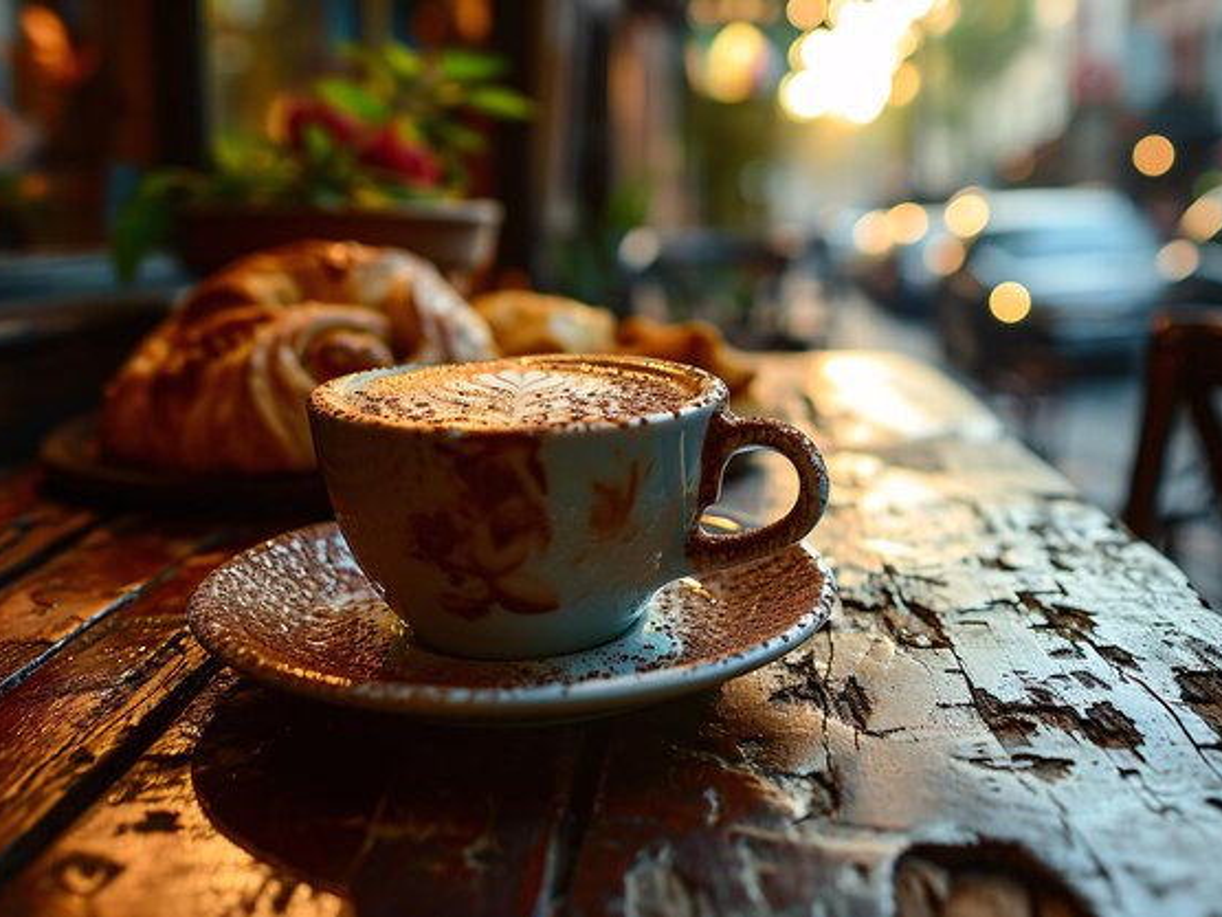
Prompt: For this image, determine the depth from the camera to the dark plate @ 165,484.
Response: 25.1 inches

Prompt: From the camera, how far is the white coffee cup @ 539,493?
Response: 17.4 inches

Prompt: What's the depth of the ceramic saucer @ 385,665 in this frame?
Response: 18.2 inches

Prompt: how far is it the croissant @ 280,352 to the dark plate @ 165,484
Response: 2.3 inches

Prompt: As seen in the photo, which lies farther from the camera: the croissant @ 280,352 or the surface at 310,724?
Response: The croissant @ 280,352

